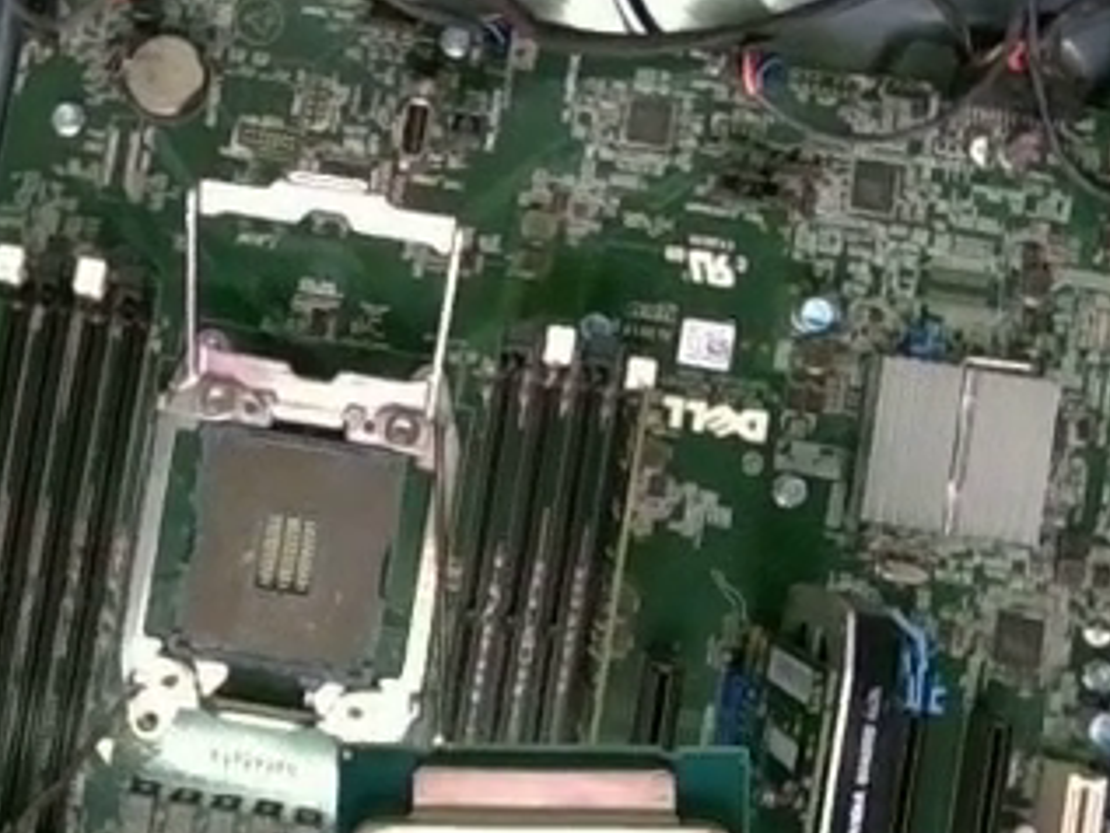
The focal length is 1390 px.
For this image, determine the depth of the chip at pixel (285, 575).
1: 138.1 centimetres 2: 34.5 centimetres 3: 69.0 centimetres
2
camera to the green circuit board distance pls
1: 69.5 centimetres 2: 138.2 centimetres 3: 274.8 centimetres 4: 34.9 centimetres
4
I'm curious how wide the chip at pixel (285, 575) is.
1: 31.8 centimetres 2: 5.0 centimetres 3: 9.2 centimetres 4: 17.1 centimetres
2
